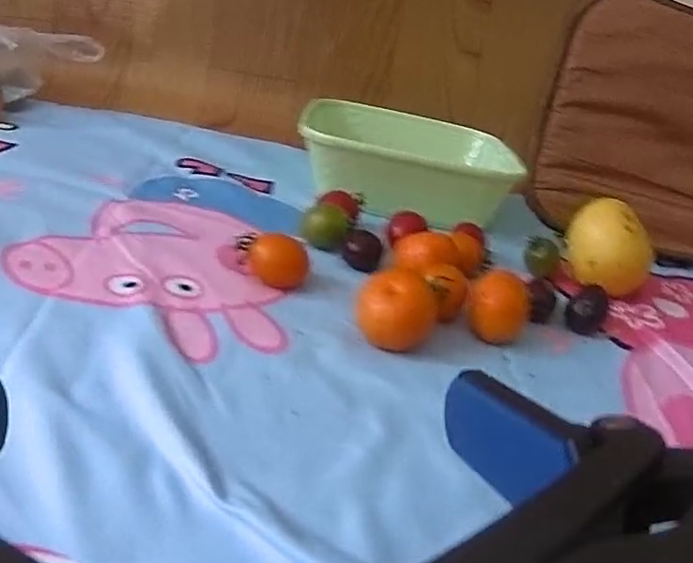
I'd like the distance from the camera to the spot at pixel (429, 367). (Unit: centimeters) Roughly is fine. Answer: 35 cm
How far does the spot at pixel (429, 367) sit from the spot at pixel (351, 507) (centimeters)? Roughly is fine. Answer: 11 cm
How much distance separates the camera from the spot at pixel (24, 134) (centimeters)? Roughly is fine. Answer: 52 cm
Which is farther away in this picture, the spot at pixel (598, 236) or the spot at pixel (231, 409)? Answer: the spot at pixel (598, 236)
Estimate the distance between the camera and the spot at pixel (351, 507). (Unit: centimeters) Roughly is fine. Answer: 25 cm
